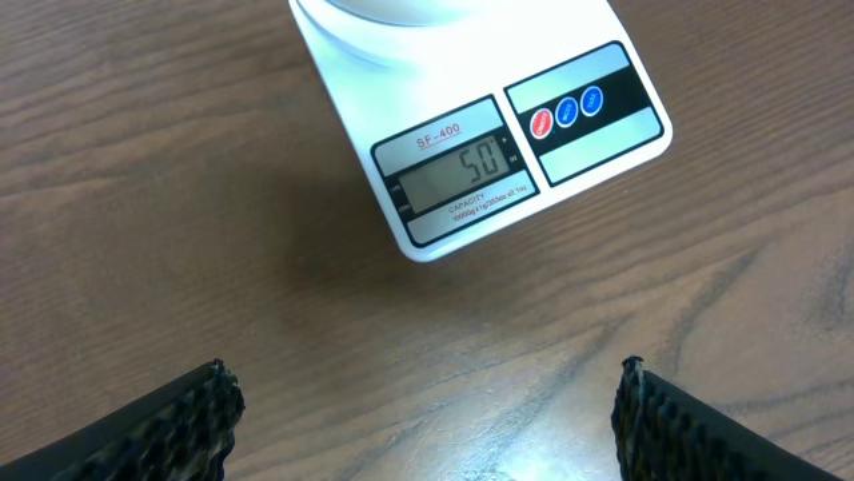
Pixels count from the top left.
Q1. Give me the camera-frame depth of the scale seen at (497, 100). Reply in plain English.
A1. The camera is separated from the scale seen at (497, 100) by 21.6 cm.

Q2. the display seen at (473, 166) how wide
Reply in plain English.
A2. Measured across, the display seen at (473, 166) comes to 2.0 cm.

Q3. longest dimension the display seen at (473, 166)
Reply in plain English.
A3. The longest side of the display seen at (473, 166) is approximately 5.1 cm.

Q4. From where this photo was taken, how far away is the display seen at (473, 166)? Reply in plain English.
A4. The camera sees the display seen at (473, 166) at a depth of 21.2 cm.

